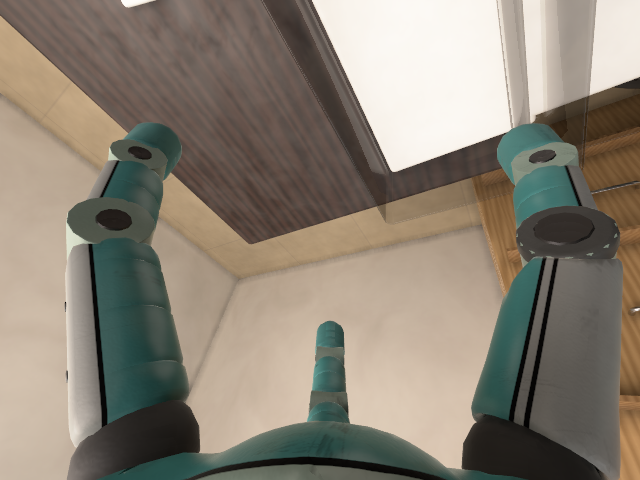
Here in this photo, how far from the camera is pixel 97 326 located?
0.167 feet

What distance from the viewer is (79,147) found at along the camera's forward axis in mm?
1615

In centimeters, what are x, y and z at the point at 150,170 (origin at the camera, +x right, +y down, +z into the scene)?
(-5.4, -2.2, 8.8)

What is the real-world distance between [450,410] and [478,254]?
0.758 metres

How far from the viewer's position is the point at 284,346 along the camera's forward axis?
1716 millimetres

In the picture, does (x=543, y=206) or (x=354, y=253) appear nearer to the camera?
(x=543, y=206)

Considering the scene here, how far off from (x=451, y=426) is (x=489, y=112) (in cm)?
114.7

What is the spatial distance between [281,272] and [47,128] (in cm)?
165.7

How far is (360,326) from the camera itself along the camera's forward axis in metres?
1.524

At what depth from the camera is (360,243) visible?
72.15 inches

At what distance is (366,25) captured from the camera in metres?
0.317

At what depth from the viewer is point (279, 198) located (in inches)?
22.70

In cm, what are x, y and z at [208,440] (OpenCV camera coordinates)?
(-63.9, 114.8, 157.1)

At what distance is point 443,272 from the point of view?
4.818 feet

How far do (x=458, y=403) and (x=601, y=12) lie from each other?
3.980ft

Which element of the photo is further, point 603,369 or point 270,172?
point 270,172

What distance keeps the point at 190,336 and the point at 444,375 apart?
5.527 feet

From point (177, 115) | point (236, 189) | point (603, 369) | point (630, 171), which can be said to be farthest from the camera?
point (630, 171)

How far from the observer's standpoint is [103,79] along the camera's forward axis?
17.49 inches

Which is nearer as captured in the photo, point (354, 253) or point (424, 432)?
point (424, 432)

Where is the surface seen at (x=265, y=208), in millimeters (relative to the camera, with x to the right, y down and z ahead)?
(-121, -70, 607)

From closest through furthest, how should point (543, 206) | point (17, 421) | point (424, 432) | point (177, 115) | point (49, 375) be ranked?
point (543, 206) → point (177, 115) → point (424, 432) → point (17, 421) → point (49, 375)

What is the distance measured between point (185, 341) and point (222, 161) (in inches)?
72.12
